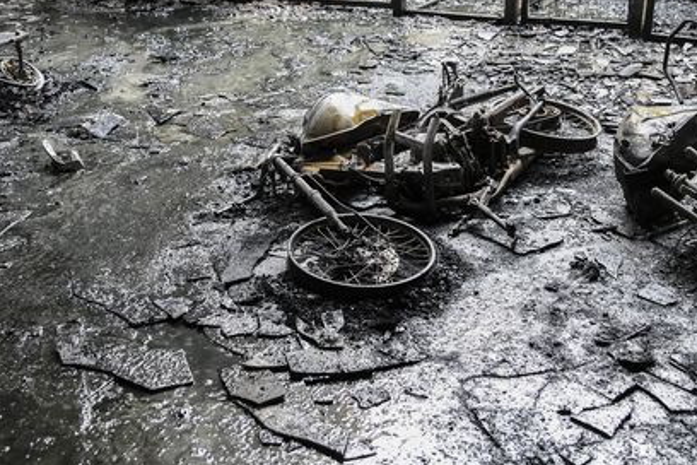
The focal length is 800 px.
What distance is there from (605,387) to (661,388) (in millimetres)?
238

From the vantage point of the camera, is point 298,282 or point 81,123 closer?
point 298,282

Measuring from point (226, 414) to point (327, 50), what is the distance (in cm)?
600

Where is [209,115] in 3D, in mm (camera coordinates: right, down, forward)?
(-1237, -1039, 7011)

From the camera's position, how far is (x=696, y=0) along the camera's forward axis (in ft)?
35.1

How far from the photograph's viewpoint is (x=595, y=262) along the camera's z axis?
14.9 ft

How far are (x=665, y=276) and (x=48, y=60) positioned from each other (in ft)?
22.9

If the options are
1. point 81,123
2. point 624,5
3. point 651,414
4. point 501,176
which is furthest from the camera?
point 624,5

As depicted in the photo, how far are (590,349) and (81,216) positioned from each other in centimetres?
330

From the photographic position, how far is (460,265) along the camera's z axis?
458 centimetres

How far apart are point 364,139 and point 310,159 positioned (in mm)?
390

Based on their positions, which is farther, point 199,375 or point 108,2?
point 108,2

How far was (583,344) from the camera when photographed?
393 centimetres

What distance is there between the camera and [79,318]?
4.15 metres

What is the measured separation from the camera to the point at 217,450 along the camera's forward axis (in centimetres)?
330

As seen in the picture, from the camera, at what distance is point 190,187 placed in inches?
223

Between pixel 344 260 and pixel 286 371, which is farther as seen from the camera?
pixel 344 260

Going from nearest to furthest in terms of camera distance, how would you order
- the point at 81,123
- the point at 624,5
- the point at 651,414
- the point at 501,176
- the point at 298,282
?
the point at 651,414, the point at 298,282, the point at 501,176, the point at 81,123, the point at 624,5

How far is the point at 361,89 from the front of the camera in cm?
747

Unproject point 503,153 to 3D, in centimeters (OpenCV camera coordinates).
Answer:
(103, -54, 542)

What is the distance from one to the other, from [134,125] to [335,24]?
12.7ft

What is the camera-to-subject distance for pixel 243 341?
13.0 ft

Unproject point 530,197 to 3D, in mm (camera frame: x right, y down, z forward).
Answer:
(1203, -237, 5379)
